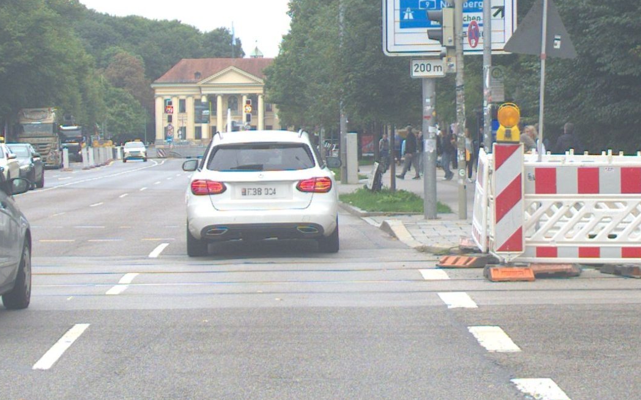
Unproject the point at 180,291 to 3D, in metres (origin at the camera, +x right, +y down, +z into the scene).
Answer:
(-1.29, 0.84, 19.35)

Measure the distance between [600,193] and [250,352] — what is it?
6.37 m

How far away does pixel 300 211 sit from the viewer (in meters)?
23.2

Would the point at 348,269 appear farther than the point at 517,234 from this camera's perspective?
Yes

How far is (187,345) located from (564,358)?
263 centimetres

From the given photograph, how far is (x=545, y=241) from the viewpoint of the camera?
1940cm

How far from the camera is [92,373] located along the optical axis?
41.9 ft

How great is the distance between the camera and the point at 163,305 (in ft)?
58.4

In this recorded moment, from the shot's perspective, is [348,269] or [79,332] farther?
[348,269]

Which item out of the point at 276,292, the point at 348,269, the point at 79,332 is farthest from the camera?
the point at 348,269

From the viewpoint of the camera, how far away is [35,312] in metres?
16.5

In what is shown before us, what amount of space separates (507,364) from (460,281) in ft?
21.9

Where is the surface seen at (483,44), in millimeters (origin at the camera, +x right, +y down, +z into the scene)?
(2838, -2695, 36484)

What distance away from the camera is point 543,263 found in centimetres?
1995

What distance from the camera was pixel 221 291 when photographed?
63.1ft

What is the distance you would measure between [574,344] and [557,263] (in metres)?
5.52

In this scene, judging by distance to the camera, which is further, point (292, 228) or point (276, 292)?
point (292, 228)

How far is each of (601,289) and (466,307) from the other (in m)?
2.40

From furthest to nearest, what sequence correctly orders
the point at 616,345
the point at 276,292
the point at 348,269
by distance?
the point at 348,269, the point at 276,292, the point at 616,345

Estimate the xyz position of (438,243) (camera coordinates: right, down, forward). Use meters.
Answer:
(1.50, 0.55, 26.84)

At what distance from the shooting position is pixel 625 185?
1971cm

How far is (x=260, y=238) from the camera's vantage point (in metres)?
23.6

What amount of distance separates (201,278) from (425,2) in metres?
16.4
